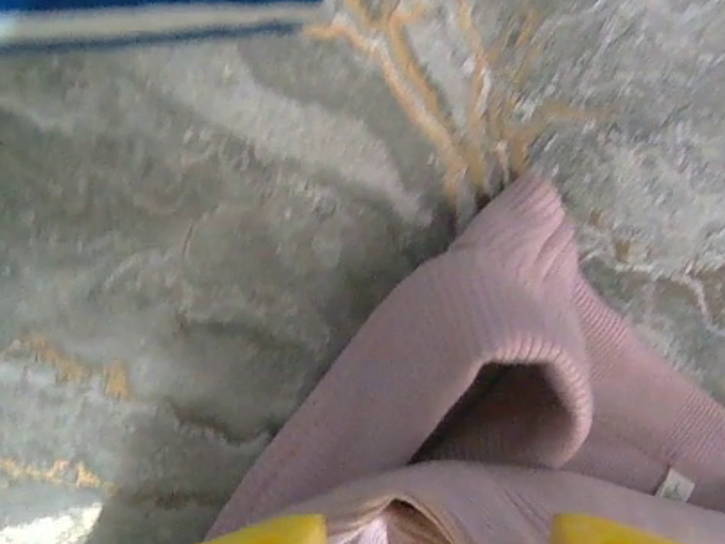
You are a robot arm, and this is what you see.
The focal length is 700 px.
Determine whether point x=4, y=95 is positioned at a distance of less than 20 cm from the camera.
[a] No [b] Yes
[b]
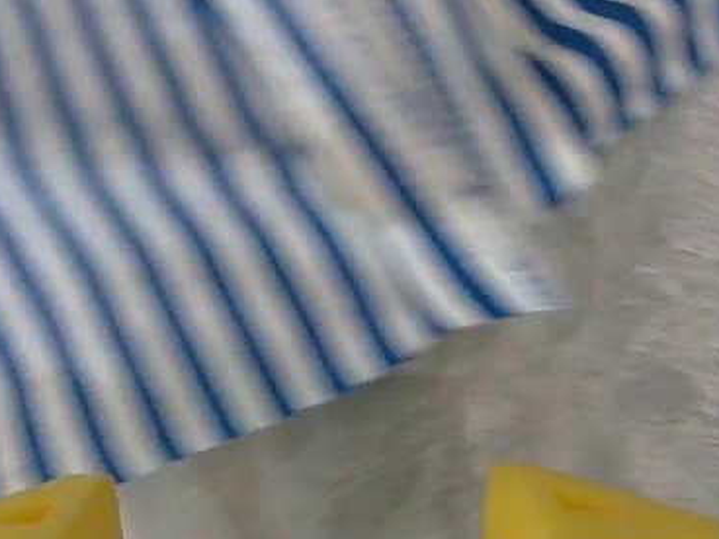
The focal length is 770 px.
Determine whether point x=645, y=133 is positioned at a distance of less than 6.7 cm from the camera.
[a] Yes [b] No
[b]
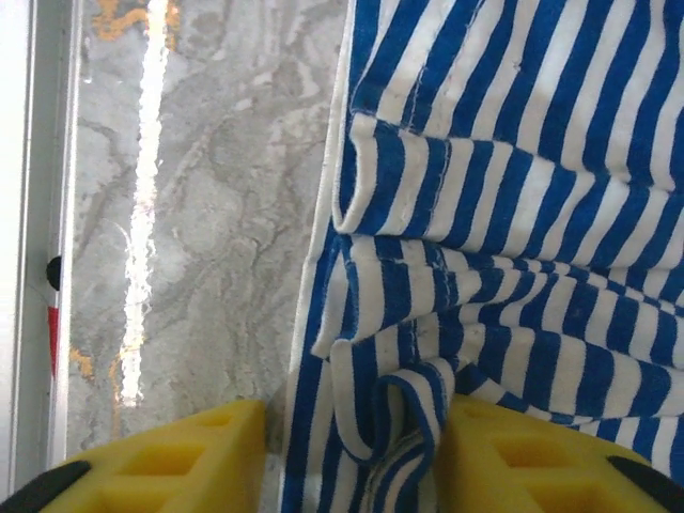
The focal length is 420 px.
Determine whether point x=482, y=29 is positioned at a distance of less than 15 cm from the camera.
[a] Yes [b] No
[a]
